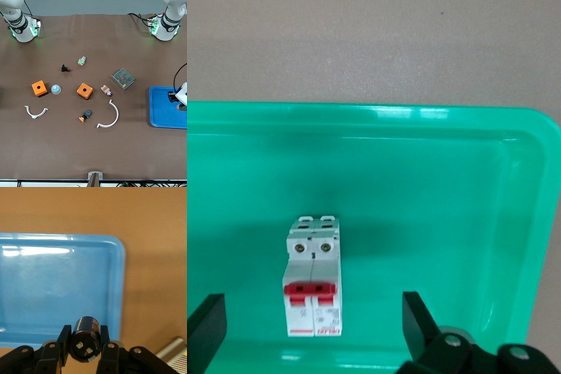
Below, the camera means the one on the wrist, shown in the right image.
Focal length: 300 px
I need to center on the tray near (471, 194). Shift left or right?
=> Going by the photo, right.
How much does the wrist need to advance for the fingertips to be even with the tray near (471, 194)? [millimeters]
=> Approx. 74 millimeters.
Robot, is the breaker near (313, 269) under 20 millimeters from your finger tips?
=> no
